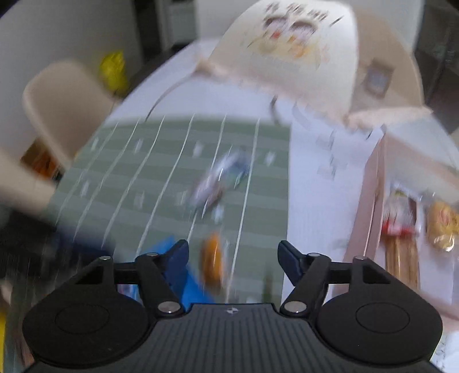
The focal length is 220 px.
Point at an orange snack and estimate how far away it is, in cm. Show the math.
Position in the image: (212, 262)
Edge pixels: (200, 263), (224, 262)
Apparent size = √((224 − 200)² + (263 − 262)²) = 24 px
Actual size ≈ 2.0 cm
Depth = focal length × actual size / apparent size = 220 × 2.0 / 24 = 18.3 cm
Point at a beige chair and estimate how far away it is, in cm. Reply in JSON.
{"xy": [63, 100], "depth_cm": 59.2}
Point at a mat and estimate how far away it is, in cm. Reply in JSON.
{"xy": [161, 172], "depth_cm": 25.6}
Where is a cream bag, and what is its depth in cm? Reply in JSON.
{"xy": [301, 57], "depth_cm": 33.2}
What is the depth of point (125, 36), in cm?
184.4
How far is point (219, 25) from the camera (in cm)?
122.7
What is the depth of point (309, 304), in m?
0.057
